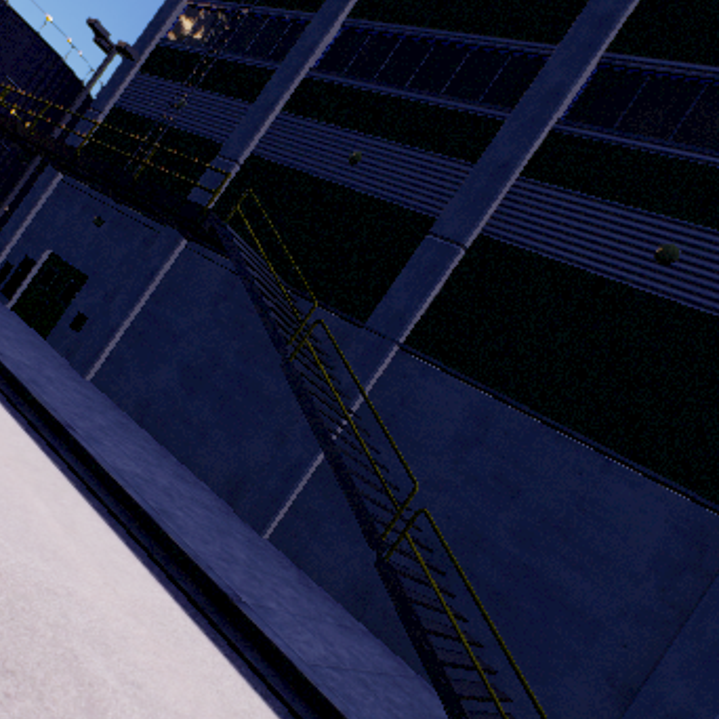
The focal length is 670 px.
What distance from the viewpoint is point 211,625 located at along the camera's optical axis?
795 cm

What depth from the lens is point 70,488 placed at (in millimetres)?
9345

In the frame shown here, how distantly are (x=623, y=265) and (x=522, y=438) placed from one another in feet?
12.3

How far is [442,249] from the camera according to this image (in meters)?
14.8

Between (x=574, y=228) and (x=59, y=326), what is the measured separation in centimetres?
1493

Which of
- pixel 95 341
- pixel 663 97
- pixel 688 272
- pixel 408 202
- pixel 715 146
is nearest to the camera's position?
pixel 688 272

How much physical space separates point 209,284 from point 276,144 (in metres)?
4.50

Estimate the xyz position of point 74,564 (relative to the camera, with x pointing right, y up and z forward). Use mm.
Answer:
(-3135, -2256, 6999)

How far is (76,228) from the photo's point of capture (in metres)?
22.0

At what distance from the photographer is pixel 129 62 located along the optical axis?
2452 centimetres

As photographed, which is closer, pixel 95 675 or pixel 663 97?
pixel 95 675

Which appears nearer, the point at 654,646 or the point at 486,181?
the point at 654,646

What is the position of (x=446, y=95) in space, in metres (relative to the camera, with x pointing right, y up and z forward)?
(2.02, 6.29, 17.02)

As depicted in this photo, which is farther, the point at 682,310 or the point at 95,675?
the point at 682,310

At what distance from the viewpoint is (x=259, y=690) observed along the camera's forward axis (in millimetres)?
7091

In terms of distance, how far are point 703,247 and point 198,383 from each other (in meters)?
11.2

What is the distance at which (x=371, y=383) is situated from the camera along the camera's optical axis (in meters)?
14.2

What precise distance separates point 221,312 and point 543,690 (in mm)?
11401

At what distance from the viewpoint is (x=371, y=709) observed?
8041 mm

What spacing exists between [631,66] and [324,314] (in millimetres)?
8202

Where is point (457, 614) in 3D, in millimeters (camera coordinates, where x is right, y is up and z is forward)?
(1587, -4266, 10997)

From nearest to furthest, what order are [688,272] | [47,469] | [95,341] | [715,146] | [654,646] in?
1. [47,469]
2. [654,646]
3. [688,272]
4. [715,146]
5. [95,341]

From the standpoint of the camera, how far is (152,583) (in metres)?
7.99
